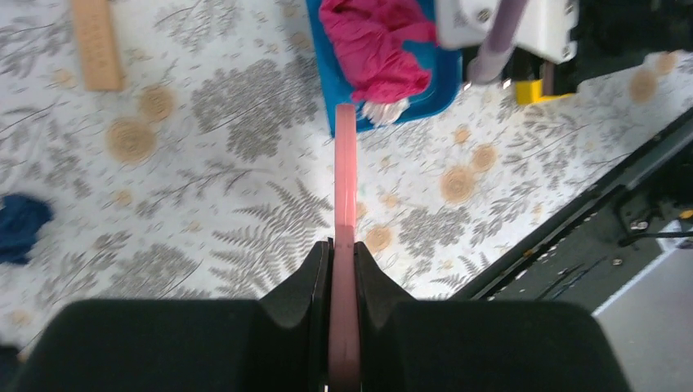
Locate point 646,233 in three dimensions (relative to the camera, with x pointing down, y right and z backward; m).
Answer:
(0.042, 0.378, -0.441)

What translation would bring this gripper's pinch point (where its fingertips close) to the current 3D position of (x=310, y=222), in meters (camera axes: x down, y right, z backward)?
(0.005, -0.036, -0.212)

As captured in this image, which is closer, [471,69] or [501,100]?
[471,69]

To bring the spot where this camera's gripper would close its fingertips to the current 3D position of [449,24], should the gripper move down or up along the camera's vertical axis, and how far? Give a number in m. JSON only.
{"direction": "up", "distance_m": 0.098}

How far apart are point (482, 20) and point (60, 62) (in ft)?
1.086

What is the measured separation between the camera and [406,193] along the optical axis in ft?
1.240

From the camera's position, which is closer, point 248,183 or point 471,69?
point 471,69

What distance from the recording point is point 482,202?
0.400m

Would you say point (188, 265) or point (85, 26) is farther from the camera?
point (188, 265)

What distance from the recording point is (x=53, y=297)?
322mm

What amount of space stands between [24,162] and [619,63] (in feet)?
1.450

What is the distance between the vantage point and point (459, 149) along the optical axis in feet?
1.253

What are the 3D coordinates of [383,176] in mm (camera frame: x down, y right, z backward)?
(-24, 37, -369)

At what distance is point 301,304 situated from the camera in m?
0.079

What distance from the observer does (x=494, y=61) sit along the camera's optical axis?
145 mm

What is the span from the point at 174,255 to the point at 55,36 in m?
0.208

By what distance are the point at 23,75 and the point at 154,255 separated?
0.596 ft

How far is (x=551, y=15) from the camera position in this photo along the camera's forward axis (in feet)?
0.483

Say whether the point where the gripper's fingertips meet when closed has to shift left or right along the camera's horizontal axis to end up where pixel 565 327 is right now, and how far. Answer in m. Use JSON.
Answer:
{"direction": "right", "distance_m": 0.023}

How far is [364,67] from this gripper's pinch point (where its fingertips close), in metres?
0.138

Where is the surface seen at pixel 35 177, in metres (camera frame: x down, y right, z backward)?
(-0.019, -0.271, -0.301)

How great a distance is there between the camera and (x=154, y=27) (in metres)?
0.300

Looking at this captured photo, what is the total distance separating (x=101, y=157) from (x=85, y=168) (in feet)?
0.057

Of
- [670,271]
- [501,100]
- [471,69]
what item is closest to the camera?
[471,69]

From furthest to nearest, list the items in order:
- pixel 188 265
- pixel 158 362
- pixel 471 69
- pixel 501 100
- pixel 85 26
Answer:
pixel 501 100 → pixel 188 265 → pixel 85 26 → pixel 471 69 → pixel 158 362

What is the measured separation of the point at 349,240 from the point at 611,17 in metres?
0.167

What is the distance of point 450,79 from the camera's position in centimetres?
28.9
